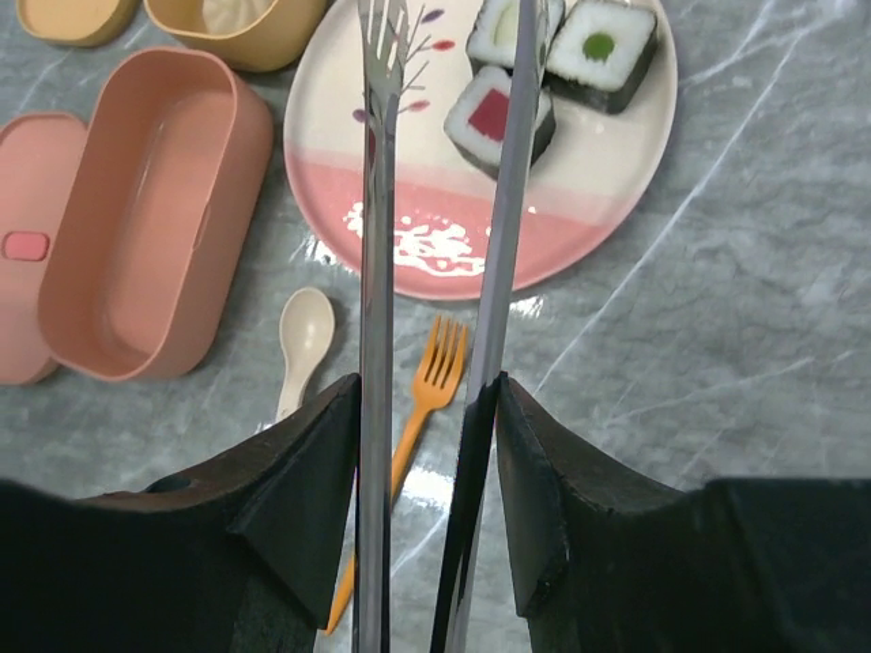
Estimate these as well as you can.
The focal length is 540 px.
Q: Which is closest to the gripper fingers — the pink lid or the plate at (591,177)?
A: the plate
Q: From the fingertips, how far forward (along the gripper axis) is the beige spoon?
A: about 0.105 m
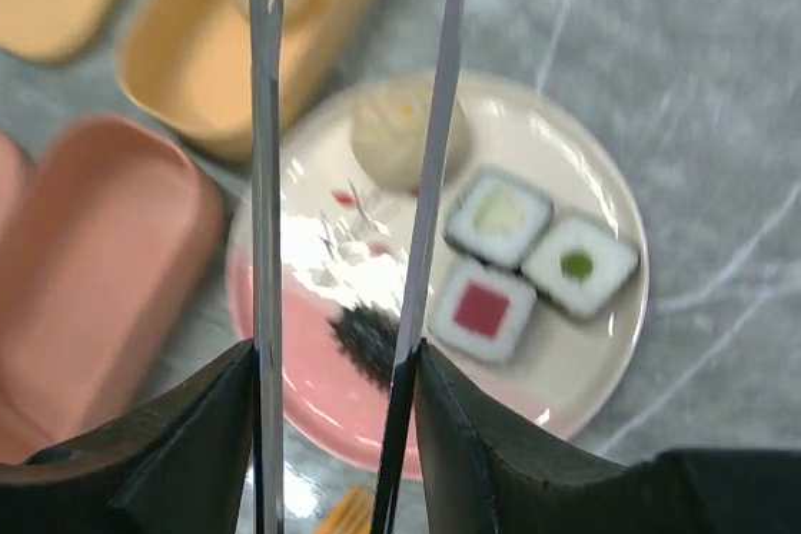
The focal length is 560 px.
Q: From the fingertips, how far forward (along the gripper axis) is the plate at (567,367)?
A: about 0.062 m
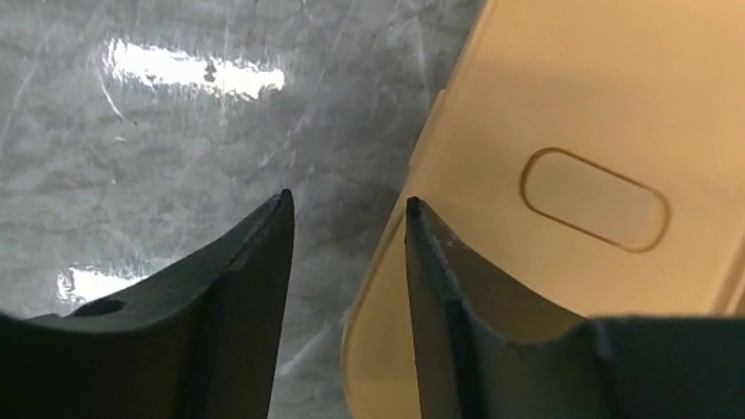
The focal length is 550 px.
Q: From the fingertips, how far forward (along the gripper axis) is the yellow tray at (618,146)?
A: about 0.022 m
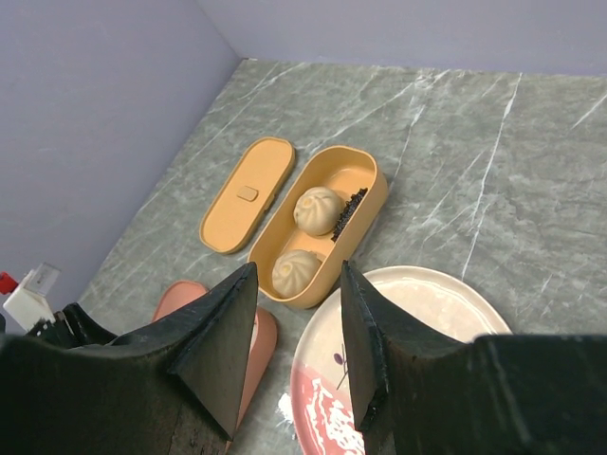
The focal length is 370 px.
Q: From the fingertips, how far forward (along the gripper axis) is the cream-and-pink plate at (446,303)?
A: about 0.079 m
